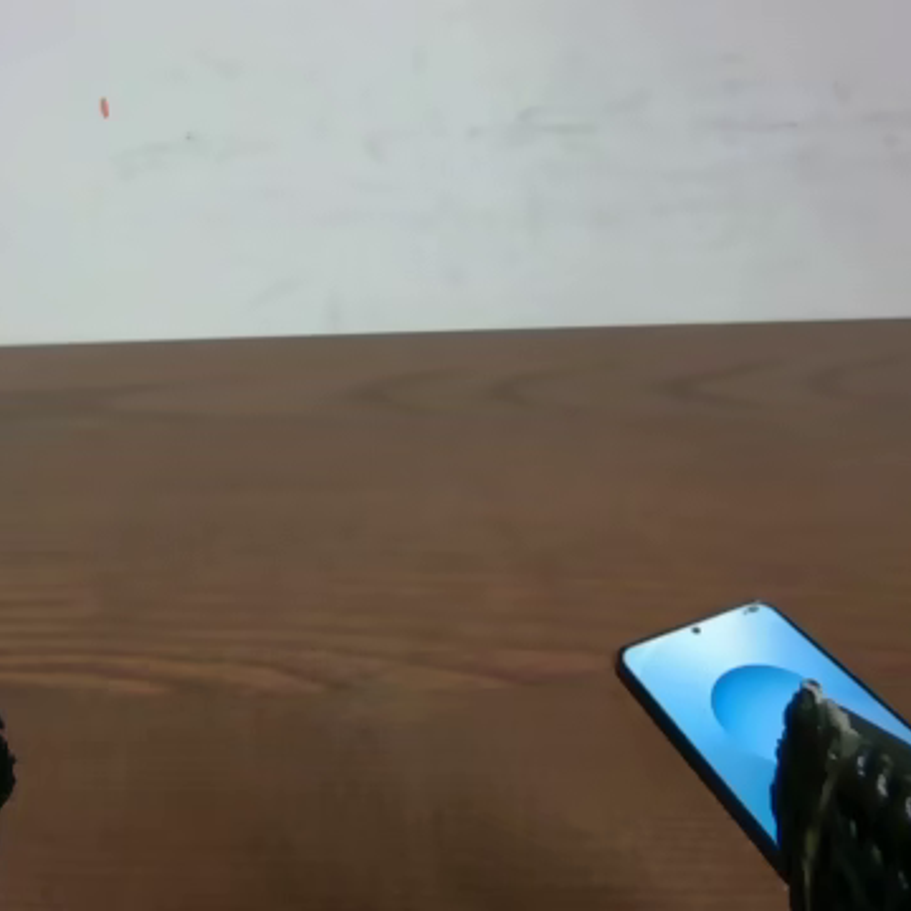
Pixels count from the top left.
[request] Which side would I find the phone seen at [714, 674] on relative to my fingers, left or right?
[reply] right
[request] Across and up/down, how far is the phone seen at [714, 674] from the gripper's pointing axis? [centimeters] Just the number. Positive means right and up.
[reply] (12.0, -13.8)
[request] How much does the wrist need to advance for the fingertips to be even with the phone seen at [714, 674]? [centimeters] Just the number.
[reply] 17.2
